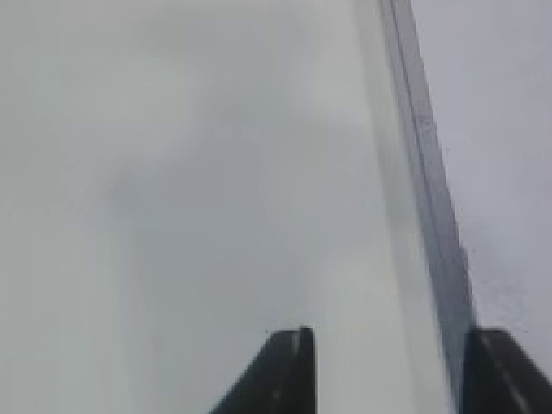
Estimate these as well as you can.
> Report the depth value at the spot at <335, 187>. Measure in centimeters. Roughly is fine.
41
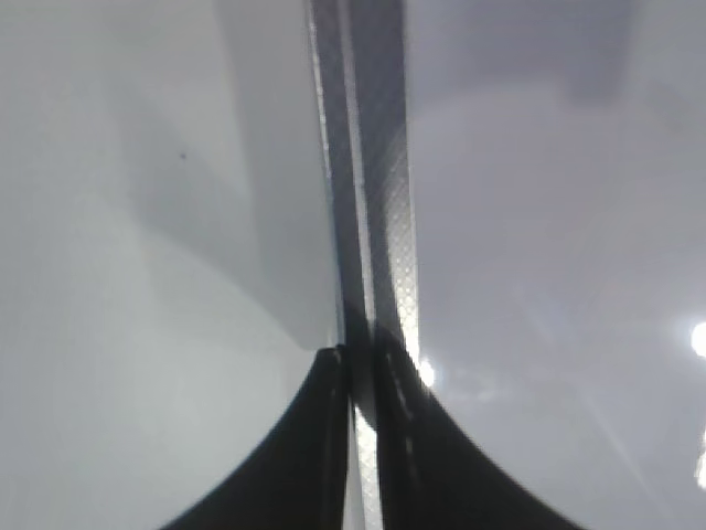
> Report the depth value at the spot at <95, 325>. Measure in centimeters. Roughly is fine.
12
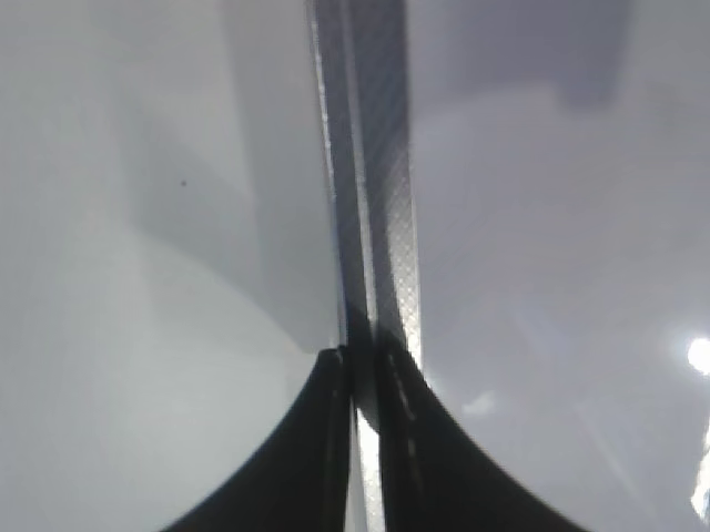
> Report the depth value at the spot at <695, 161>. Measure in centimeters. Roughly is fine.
12
